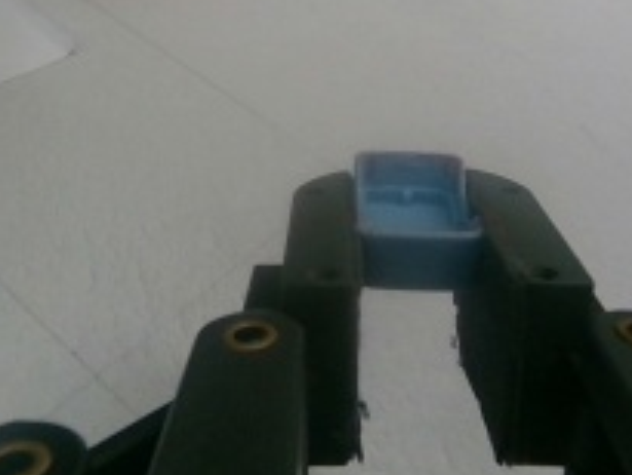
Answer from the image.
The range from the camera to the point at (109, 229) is 0.18m.
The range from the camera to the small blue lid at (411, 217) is 0.09m.
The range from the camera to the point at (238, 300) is 0.17m.
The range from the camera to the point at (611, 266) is 0.20m.
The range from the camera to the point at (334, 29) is 0.25m.
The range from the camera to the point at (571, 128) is 0.24m.
